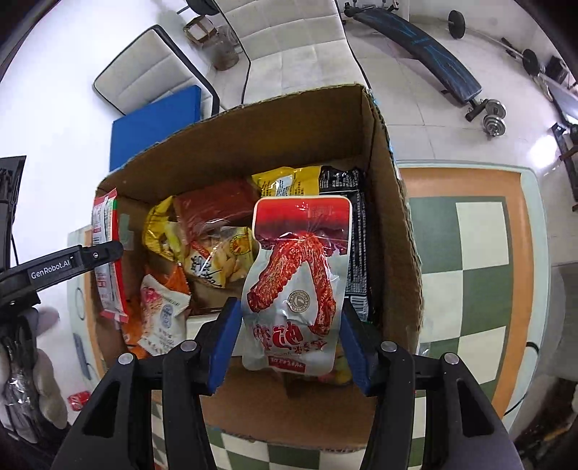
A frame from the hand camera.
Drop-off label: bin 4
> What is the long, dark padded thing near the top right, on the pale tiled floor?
It looks like an exercise bench.
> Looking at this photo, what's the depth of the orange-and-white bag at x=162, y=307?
About 21 cm.
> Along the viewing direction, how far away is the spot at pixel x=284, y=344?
About 11 cm.
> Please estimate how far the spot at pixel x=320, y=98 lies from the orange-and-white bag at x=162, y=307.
About 25 cm.
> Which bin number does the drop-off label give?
Bin 4
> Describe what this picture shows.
A black gripper holds a red-and-white package over an open brown box of packaged items, with a checkered surface, chairs and exercise equipment around it.
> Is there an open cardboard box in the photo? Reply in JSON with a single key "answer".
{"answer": "yes"}
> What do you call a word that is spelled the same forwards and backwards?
It is called a palindrome.
